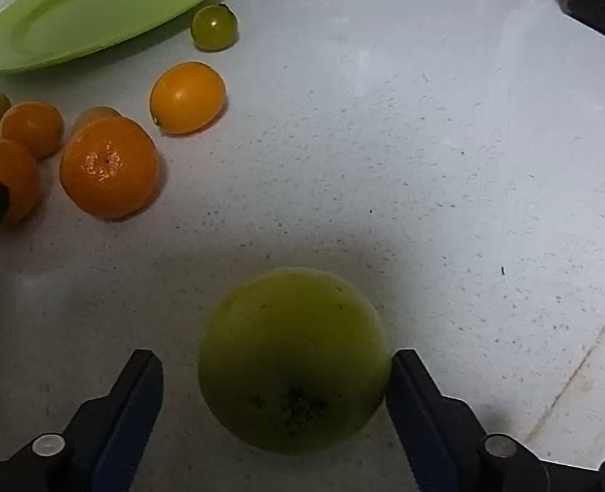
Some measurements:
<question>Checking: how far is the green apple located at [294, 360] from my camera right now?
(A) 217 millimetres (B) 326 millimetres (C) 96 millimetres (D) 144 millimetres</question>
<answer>(C) 96 millimetres</answer>
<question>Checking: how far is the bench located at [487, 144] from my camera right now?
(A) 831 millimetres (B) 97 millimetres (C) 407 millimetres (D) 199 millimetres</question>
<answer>(D) 199 millimetres</answer>
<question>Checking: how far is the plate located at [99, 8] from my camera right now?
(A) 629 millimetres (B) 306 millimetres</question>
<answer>(B) 306 millimetres</answer>
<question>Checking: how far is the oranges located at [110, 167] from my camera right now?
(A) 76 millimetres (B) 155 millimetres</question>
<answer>(B) 155 millimetres</answer>
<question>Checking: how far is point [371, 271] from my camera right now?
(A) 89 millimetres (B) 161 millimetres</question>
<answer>(B) 161 millimetres</answer>
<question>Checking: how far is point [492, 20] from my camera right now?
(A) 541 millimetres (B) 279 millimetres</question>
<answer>(B) 279 millimetres</answer>
